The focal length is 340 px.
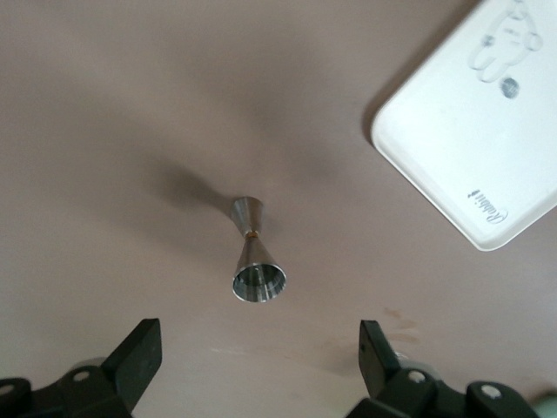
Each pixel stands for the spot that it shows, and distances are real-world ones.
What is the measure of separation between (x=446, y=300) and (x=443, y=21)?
424 mm

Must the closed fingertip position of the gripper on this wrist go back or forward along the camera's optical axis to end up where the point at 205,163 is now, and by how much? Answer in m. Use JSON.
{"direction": "forward", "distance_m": 0.182}

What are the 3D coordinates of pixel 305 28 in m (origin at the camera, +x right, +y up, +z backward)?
(0.021, 0.162, -0.294)

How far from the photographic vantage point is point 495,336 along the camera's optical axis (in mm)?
654

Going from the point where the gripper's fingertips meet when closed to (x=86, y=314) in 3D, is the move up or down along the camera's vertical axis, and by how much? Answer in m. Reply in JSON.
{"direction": "down", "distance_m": 0.068}

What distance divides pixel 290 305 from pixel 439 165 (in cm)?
27.3

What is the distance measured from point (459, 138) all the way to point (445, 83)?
0.236ft

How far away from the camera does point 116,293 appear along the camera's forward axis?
417 millimetres

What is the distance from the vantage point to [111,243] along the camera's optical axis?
376mm

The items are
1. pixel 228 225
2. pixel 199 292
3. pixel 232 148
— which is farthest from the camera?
pixel 199 292

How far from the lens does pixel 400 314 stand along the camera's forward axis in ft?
1.818

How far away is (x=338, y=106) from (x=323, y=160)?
0.195ft

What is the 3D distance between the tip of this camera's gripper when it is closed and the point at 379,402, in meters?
0.086

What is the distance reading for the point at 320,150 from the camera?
1.188 ft

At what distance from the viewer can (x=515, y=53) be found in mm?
341

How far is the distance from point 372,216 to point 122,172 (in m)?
0.292

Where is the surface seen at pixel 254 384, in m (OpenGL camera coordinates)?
(-0.046, -0.299, -0.585)

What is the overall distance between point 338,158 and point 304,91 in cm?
8.4

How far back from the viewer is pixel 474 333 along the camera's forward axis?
2.077 ft

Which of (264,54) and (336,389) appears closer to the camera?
(264,54)

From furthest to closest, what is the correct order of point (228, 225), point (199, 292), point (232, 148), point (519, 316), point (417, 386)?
point (519, 316), point (199, 292), point (228, 225), point (232, 148), point (417, 386)

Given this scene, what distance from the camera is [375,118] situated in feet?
1.146

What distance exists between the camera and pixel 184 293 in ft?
1.435

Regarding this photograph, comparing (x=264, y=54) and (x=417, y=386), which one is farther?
(x=264, y=54)

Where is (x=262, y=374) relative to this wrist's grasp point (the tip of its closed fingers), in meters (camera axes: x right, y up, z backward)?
(-0.022, -0.213, -0.408)

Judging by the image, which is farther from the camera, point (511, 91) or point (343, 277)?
point (343, 277)

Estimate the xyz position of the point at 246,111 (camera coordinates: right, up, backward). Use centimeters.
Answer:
(-3.3, 9.7, -32.5)
